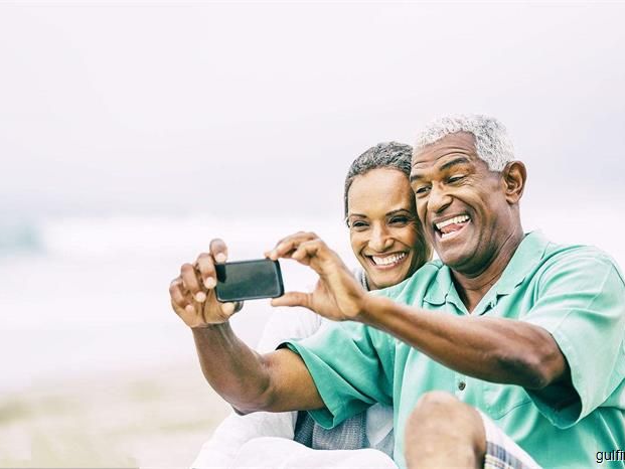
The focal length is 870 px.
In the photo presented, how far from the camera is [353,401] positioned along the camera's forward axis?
3192mm

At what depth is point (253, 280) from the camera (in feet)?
8.46

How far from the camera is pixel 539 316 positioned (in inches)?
98.9

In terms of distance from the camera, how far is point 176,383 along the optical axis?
1167cm

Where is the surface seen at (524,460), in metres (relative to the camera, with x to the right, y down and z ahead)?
(0.56, 0.60, 2.30)

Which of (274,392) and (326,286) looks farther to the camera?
(274,392)

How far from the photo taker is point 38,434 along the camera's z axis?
1023cm

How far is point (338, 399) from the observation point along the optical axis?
3126mm

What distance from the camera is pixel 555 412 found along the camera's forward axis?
8.28 ft

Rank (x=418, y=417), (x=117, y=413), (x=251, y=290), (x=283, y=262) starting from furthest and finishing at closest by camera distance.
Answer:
(x=283, y=262) > (x=117, y=413) > (x=251, y=290) > (x=418, y=417)

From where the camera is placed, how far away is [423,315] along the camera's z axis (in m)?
2.31

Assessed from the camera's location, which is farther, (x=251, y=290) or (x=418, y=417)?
(x=251, y=290)

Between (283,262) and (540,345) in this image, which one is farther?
(283,262)

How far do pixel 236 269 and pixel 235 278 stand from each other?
3 centimetres

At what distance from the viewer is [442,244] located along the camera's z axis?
121 inches

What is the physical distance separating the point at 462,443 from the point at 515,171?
135 cm

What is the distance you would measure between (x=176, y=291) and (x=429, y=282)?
99 cm

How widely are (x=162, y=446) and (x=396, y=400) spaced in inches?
208

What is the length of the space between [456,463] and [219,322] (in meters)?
1.01

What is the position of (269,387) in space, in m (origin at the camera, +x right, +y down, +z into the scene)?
(-0.15, 0.53, 3.00)

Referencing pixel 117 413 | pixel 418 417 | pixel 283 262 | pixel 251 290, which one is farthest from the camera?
pixel 283 262

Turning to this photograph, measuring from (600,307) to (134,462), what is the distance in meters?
5.57

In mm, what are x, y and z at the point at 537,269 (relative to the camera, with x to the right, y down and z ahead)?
(747, 115, 2881)
